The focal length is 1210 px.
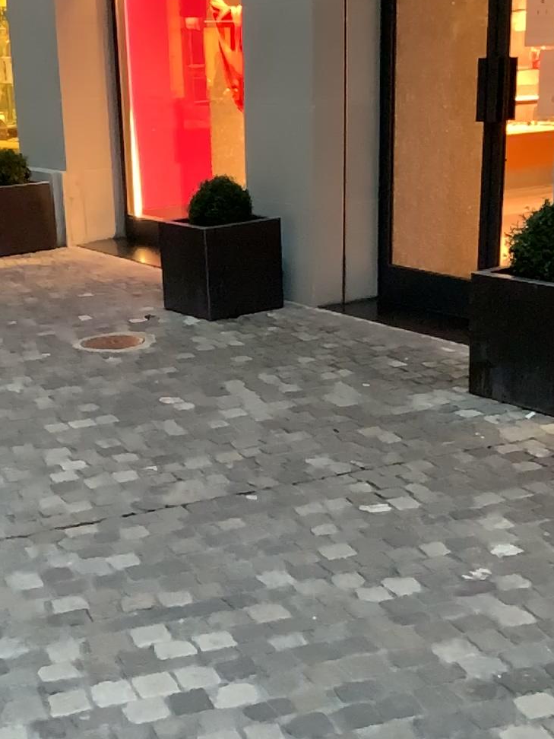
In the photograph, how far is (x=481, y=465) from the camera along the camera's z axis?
4124mm

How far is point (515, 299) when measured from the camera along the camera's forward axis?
4.75 meters

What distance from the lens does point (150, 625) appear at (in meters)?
2.98

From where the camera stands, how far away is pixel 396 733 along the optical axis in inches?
96.8

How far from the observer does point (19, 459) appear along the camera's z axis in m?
4.33

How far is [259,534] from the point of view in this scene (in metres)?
3.58

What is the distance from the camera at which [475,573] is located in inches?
128

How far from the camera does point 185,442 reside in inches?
176
